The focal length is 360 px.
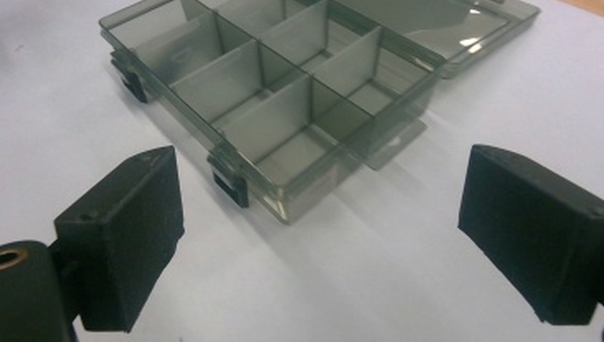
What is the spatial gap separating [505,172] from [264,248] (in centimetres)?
13.2

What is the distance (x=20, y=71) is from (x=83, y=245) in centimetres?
30.1

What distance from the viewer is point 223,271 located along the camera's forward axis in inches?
7.18

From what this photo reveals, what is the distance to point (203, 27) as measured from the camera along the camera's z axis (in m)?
0.248

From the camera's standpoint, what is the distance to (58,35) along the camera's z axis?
0.310 m

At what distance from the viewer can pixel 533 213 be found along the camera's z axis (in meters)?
0.076

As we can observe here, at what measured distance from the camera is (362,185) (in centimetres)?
21.0

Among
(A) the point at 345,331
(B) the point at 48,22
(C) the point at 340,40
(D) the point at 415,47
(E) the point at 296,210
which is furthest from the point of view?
(B) the point at 48,22

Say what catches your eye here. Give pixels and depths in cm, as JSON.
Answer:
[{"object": "box", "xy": [278, 99], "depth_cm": 19.7}]

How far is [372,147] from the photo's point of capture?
20.6 cm

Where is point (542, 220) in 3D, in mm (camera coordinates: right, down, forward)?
(50, 10, 74)

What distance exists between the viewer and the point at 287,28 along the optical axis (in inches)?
9.43

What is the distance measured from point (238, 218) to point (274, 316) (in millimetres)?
57

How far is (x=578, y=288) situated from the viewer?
0.070 metres

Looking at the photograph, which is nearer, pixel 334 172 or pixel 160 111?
pixel 334 172

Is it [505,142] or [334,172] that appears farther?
[505,142]

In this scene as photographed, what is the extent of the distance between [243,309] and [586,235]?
14.3cm

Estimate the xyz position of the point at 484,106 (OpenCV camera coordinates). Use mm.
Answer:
(123, -43, 243)
